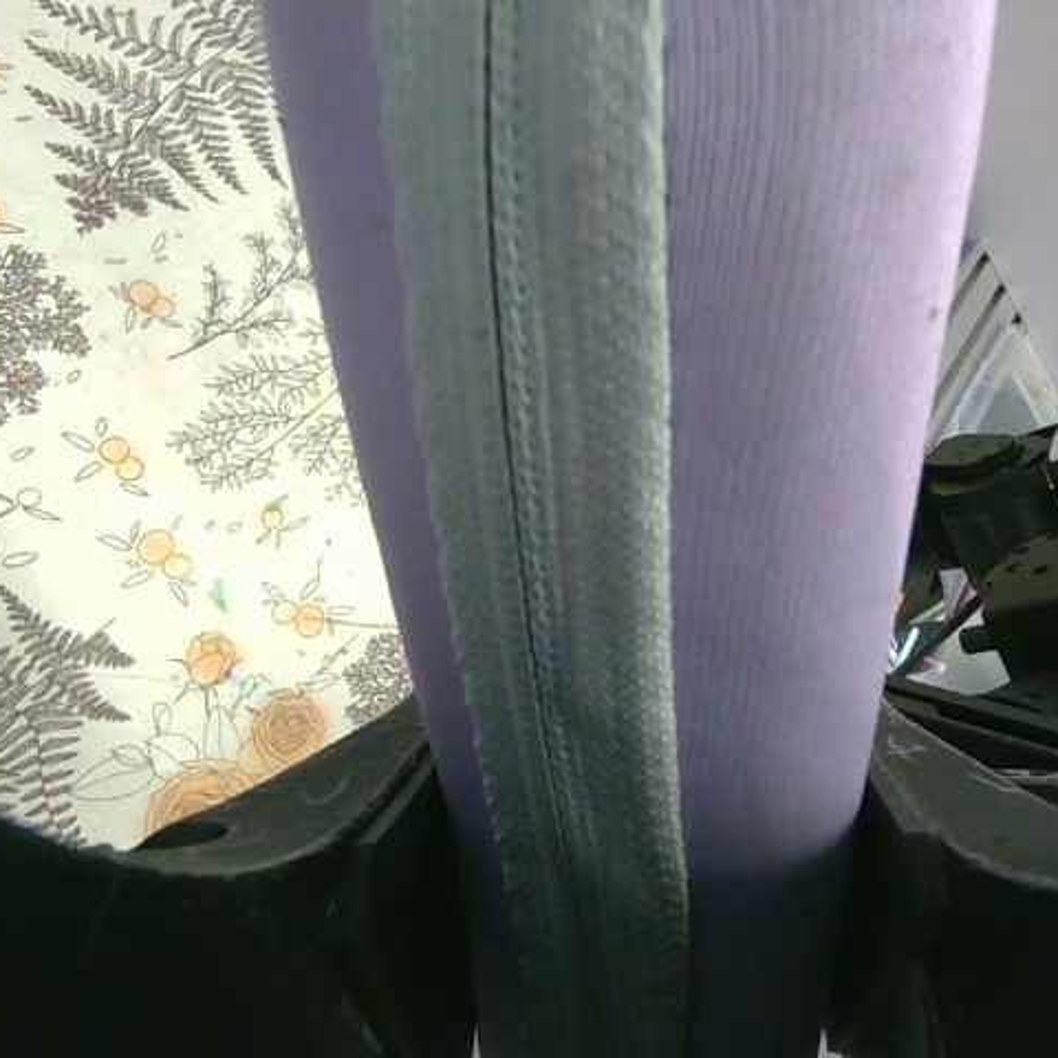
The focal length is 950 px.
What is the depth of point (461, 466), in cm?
6.7
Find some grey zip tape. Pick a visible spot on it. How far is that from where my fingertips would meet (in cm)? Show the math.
Where the fingertips would meet: pixel (649, 659), depth: about 14.9 cm
Grey zip tape: pixel (519, 78), depth: about 5.6 cm
Ahead = object depth - fingertip depth = 5.6 - 14.9 = -9.3 cm
Right of the fingertips: about -0.6 cm
Down from the fingertips: about -4.6 cm
Total distance = sqrt(ahead^2 + right^2 + down^2) = sqrt((-9.3)^2 + (-0.6)^2 + (-4.6)^2) = 10.4 cm
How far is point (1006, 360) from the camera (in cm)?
76.2
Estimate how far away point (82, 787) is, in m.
0.309
